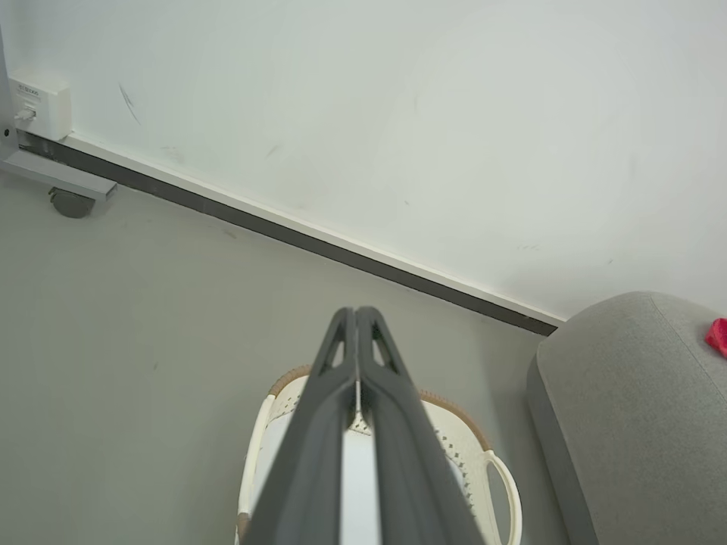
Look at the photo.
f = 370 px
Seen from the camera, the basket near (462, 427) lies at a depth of 48.5 cm.
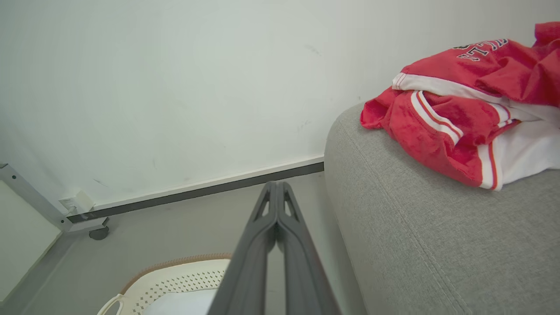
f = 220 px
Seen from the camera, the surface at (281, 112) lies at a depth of 69.4 cm.
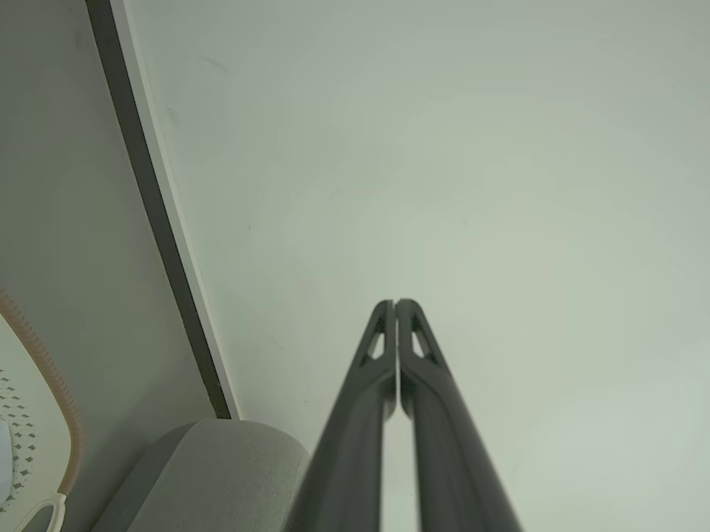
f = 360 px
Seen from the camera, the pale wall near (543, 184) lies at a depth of 61.9 cm.
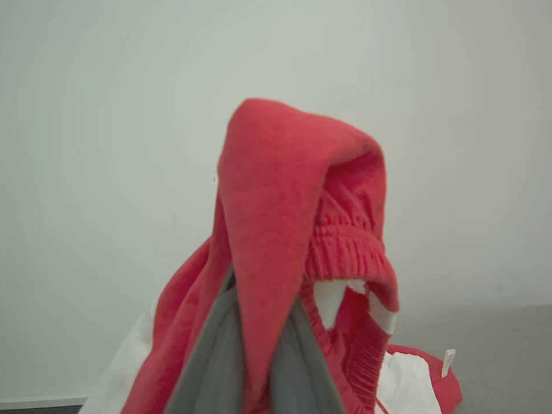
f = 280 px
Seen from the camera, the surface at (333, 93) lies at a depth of 64.9 cm.
